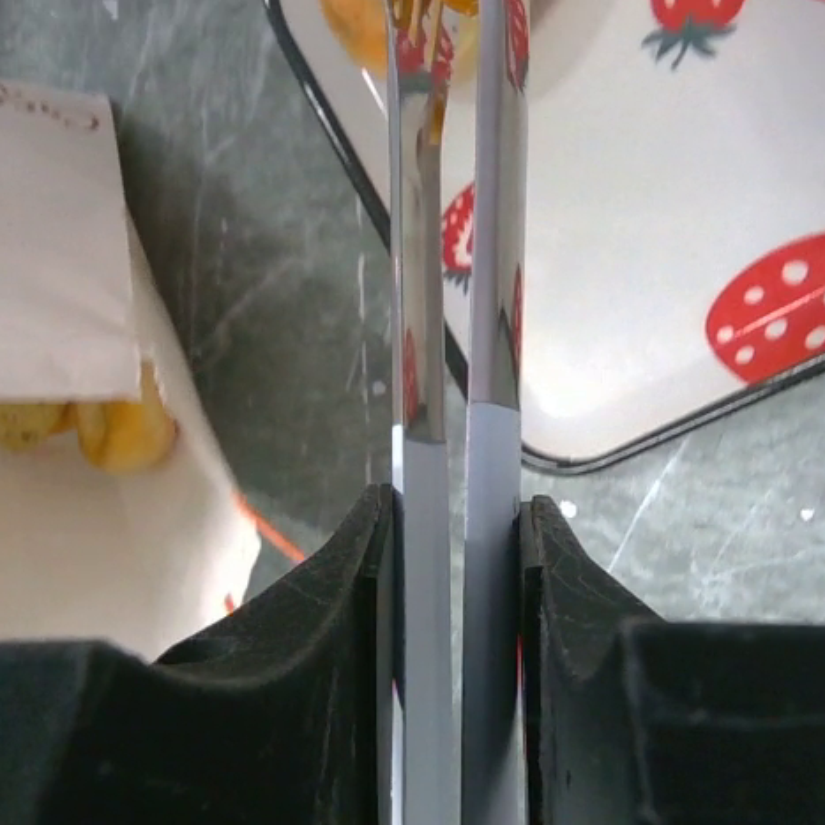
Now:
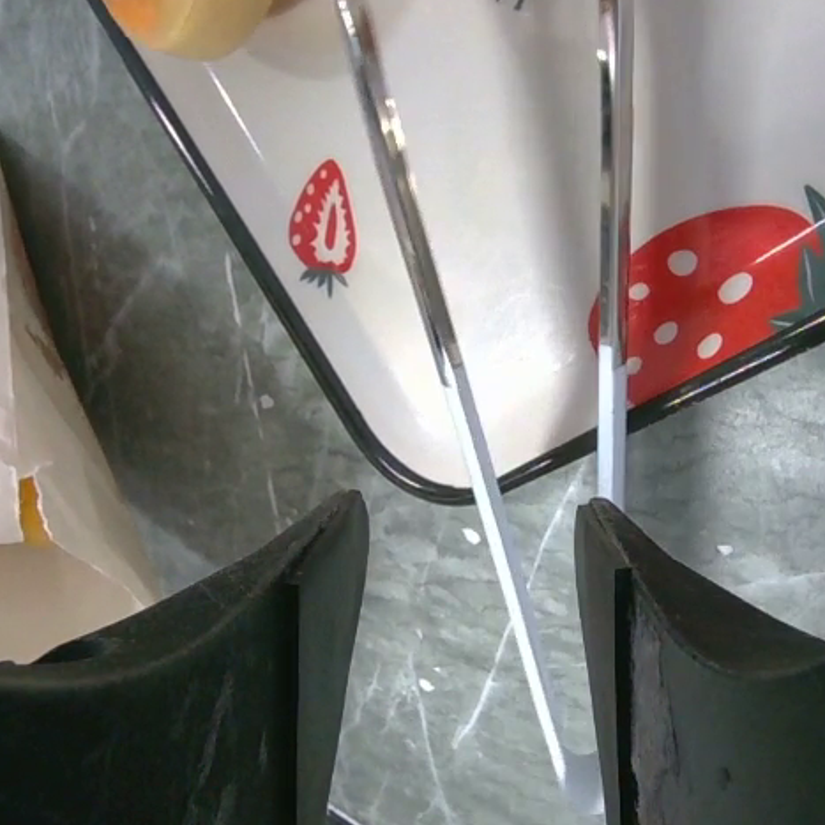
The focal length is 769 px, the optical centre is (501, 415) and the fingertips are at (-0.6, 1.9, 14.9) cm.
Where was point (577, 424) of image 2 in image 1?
[685, 406]
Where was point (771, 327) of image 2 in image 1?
out of view
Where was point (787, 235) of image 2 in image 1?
out of view
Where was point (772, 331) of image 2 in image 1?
out of view
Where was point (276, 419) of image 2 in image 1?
[385, 404]
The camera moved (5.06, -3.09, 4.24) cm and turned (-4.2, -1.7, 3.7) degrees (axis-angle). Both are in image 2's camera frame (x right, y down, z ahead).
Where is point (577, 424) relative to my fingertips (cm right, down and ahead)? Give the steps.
Same point in image 1: (685, 406)
Lens distortion: small
Corrected for the turn = (685, 406) rotated by (4.2, 1.7, -3.7) degrees = (707, 336)
Parallax in x = 707 - 577 = 130 px
Pixels from centre = 707 - 501 = 206 px
Depth = (focal length · move right - pixels from centre · move ahead) / parallax = (769 · 5.06 - 206 · 4.24) / 130 = (3891.14 - 873.44) / 130 = 3017.7 / 130 = 23.2 cm
Right of the camera = (x - centre x) · depth / focal length = (577 - 501) · 23.2 / 769 = 2.3 cm
Down from the camera = (y - centre y) · depth / focal length = (424 - 415) · 23.2 / 769 = 0.3 cm
From the fingertips = (right, down, depth) - fingertips = (2.3, 0.3, 23.2) - (-0.6, 1.9, 14.9) = (2.9, -1.6, 8.3) cm
Would closing now pinch that exact spot? no
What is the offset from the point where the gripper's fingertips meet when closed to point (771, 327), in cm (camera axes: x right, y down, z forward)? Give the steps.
Same point in image 1: out of view, so can't triangulate
Estimated depth ≈ 18.2 cm
Right of the camera = (x - centre x) · depth / focal length = (771 - 501) · 18.2 / 769 = 6.4 cm
Down from the camera = (y - centre y) · depth / focal length = (327 - 415) · 18.2 / 769 = -2.1 cm
From the fingertips = (right, down, depth) - fingertips = (6.4, -2.1, 18.2) - (-0.6, 1.9, 14.9) = (7.0, -4.0, 3.3) cm
Would closing now pinch that exact spot? no
